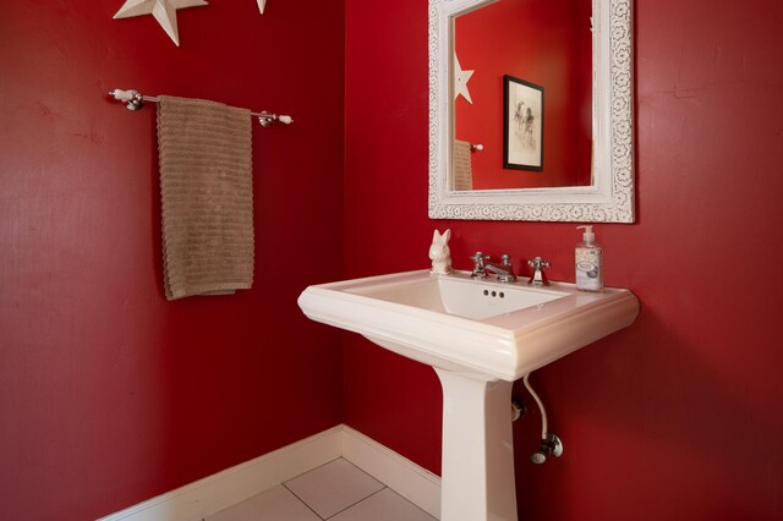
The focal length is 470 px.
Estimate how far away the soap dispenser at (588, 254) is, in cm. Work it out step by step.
Endpoints: (587, 225), (588, 290)
Actual size ≈ 15.7 cm
Size in the image = √((588 - 587)² + (290 - 225)²) = 65 px
Depth = focal length · actual size / size in the image = 470 · 15.7 / 65 = 113.5 cm
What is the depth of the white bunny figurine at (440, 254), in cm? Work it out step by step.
Endpoints: (436, 229), (438, 274)
Actual size ≈ 14.1 cm
Size in the image = √((438 - 436)² + (274 - 229)²) = 45 px
Depth = focal length · actual size / size in the image = 470 · 14.1 / 45 = 147.3 cm
